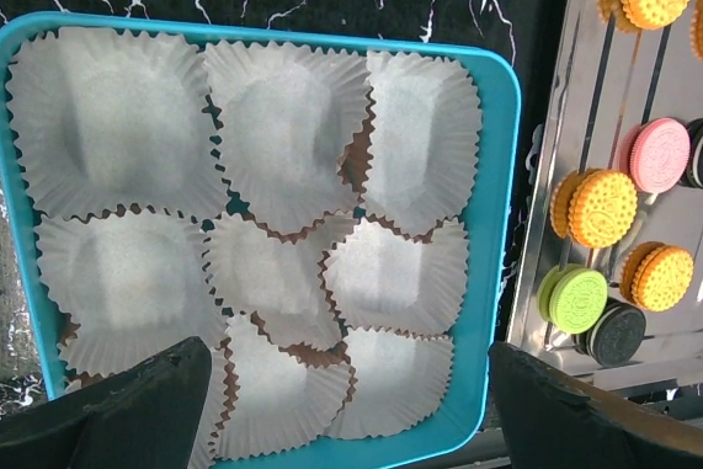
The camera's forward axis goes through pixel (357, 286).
**Question:** Give me the position of the paper cup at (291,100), taking the gripper's closed fingertip point as the reference, in meters along the camera axes (x right, y down, z forward).
**Answer:** -0.026, -0.098, 0.054

**Question:** how far away is the round orange cookie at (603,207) from the gripper's fingertips in x, y and z? use meters and camera axes x right, y down, z forward, measuring from the fingertips.
**Answer:** 0.150, -0.067, 0.138

